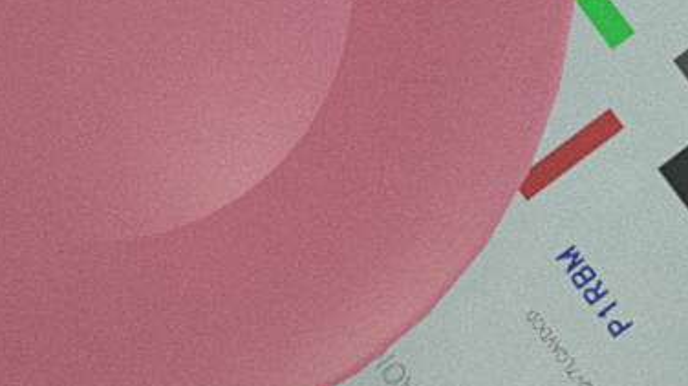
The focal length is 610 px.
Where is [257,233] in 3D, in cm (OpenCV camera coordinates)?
(-2.3, 1.1, 16.1)

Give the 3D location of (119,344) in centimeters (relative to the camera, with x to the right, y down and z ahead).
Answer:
(-5.7, 3.9, 15.0)

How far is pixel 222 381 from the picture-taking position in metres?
0.147

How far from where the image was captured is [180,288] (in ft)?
0.513

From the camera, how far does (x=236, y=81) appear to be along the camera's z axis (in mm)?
166

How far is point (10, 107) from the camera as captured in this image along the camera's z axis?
15.8cm

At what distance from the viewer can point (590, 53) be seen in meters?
0.182

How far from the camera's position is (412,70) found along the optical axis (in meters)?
0.165

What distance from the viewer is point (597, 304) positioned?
178 millimetres

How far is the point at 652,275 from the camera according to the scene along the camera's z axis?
0.180 m

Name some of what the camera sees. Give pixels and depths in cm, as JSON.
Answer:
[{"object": "plate", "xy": [108, 143], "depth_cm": 16.1}]
